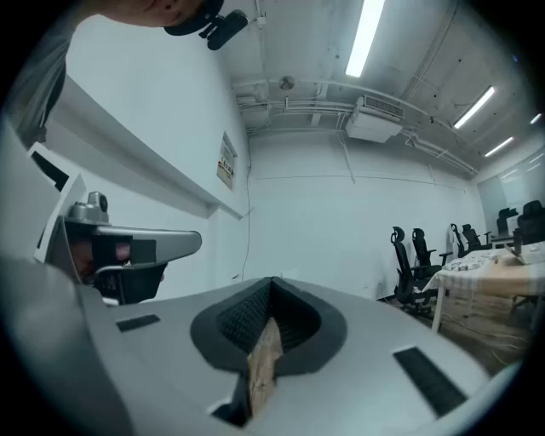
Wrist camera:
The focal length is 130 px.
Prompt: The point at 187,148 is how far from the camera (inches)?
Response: 25.0 inches

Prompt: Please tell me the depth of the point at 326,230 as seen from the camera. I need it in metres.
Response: 1.696 metres

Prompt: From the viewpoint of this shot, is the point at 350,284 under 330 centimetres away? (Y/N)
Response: Y

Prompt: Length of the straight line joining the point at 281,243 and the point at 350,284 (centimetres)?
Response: 115.1 centimetres

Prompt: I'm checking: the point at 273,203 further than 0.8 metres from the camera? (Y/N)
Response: Y

